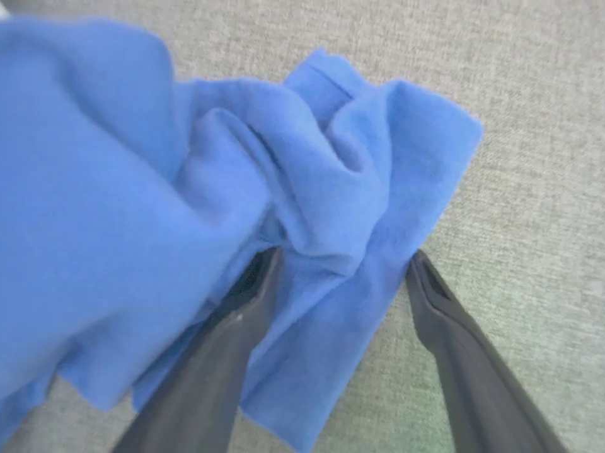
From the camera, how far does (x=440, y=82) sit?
10.6 cm

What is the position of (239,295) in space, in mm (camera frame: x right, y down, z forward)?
(-16, 18, 84)

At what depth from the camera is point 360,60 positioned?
0.110m

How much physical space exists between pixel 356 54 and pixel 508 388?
110 mm

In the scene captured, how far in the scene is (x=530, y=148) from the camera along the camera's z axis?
100 mm

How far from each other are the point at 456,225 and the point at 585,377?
65 mm

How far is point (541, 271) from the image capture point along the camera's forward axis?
9.5 cm

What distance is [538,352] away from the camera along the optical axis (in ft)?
0.308

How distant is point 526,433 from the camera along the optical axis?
5.0 centimetres

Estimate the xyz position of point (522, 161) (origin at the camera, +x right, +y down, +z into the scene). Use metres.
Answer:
(0.076, -0.022, 0.099)

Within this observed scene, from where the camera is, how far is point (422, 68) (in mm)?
107

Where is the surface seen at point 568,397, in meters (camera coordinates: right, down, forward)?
(0.087, 0.056, 0.091)

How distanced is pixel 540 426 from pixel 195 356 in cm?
6.7

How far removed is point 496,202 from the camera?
99 mm

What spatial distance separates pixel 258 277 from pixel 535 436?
7.0cm

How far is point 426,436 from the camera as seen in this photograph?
94 millimetres

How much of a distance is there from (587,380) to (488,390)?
0.067 meters
